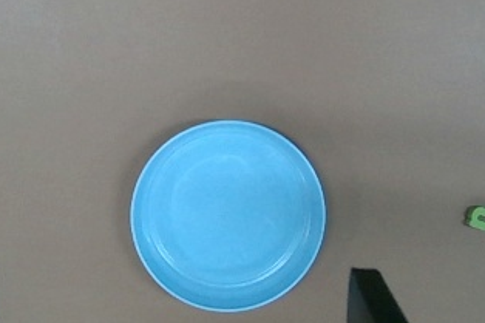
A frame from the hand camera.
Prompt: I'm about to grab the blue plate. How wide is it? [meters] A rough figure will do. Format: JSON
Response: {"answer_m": 0.20}

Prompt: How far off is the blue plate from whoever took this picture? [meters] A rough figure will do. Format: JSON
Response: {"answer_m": 0.63}

